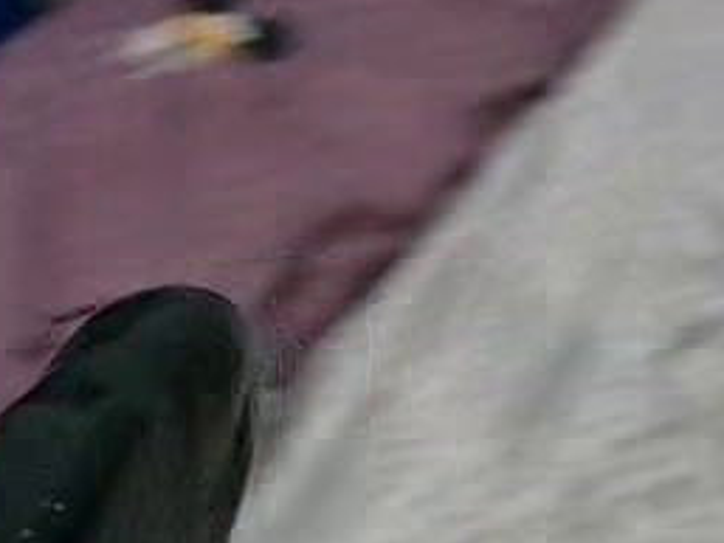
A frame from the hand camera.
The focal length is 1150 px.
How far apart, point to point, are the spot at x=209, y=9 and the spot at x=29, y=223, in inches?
~11.0 inches.
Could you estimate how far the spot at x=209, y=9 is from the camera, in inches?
~35.3 inches.
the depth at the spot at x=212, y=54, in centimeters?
~84.3 centimeters.
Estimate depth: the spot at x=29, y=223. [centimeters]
~68.7 centimeters.
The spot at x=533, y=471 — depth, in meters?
~0.496 meters.
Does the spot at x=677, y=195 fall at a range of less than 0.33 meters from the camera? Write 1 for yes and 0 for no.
0
